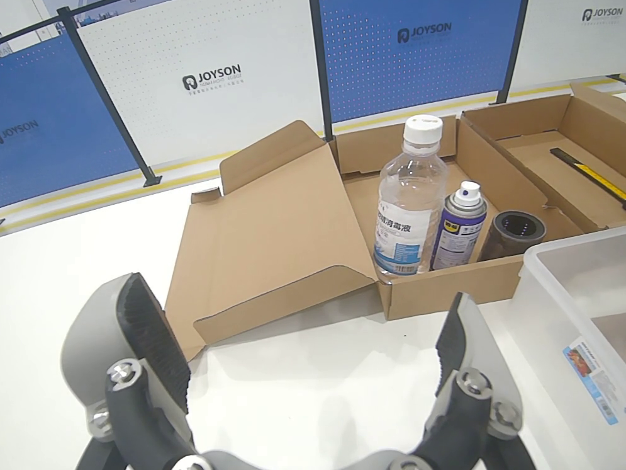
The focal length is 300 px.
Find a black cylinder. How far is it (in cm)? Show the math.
Location: (513, 230)
Opposite edges: (487, 237), (544, 226)
Apparent span = sqrt((544 - 487)^2 + (237 - 226)^2) = 58 px
Physical span: about 5.6 cm
Depth = focal length * physical span / apparent span = 300 * 5.6 / 58 = 29.0 cm
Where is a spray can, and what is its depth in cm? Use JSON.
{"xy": [465, 208], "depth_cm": 29.5}
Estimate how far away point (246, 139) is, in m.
2.371
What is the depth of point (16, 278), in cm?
49.5
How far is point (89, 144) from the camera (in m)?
2.188
